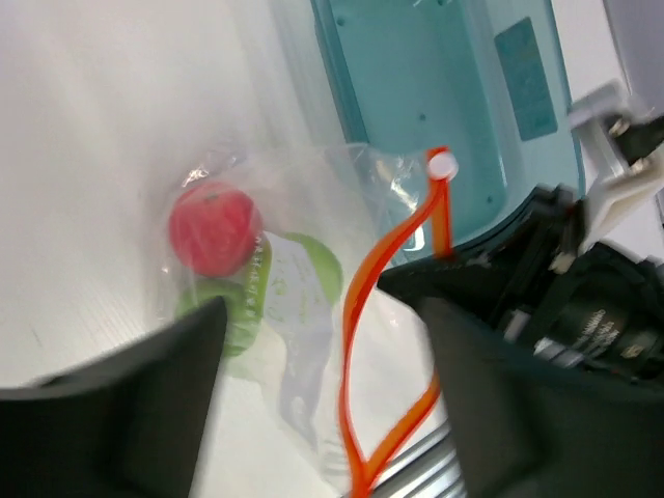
I'd like to know the distance between the surface at (141, 147) and the surface at (519, 339). I need it in cm. 34.7
Straight-line distance, the surface at (170, 118) to the surface at (472, 117) in cm? 33.7
How far do you reckon the surface at (391, 282) is from the surface at (533, 256) in cm? 9.6
Tell me the distance from the viewpoint to the surface at (141, 147). I need it in cm. 36.9
For this image, determine the depth of the surface at (533, 256). I need it in cm. 21.5
Is it the surface at (170, 118) or the surface at (399, 129) that's farther from the camera? surface at (399, 129)
In this image, is the surface at (519, 339) over 10 centimetres away from the camera? Write 1 for yes and 0 for no. 1
Say which is nearer to the lens: the surface at (391, 282) or the surface at (472, 117). surface at (391, 282)
